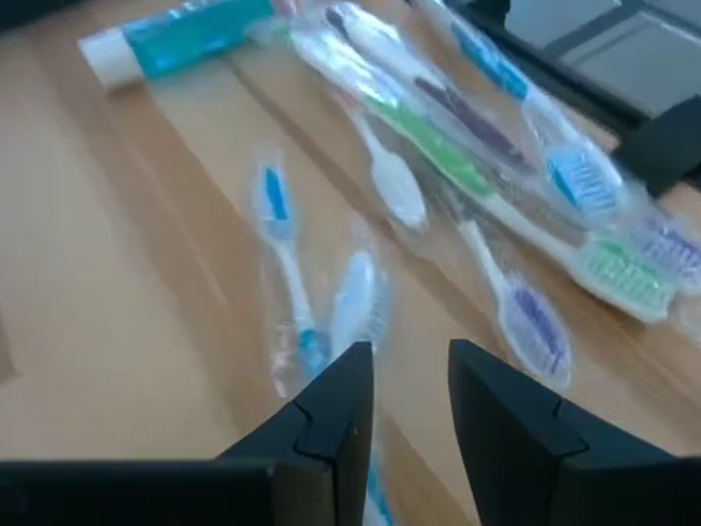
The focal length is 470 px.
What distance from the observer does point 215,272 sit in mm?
172

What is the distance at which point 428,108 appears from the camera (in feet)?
0.60

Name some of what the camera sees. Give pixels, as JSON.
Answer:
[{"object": "wrapped blue toothbrush", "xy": [378, 509]}]

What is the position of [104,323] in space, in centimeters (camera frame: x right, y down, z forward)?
(-8.4, 2.1, 16.5)

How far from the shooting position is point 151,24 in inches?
8.88

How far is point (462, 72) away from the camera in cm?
20.2

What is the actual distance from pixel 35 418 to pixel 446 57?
0.683 feet

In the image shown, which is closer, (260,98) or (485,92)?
(485,92)

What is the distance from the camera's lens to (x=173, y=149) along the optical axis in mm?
210

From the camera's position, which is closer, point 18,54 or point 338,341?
point 338,341

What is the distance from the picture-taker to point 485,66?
0.20 meters

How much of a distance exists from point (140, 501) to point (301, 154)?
0.18 metres

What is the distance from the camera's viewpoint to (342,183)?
7.45 inches

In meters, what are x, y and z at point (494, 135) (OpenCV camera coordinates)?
(0.054, -0.048, 0.176)

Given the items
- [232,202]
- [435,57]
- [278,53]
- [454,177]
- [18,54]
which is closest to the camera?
[454,177]

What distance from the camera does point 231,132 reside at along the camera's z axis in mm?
212

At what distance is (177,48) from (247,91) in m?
0.04

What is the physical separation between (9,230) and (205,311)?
9.6cm
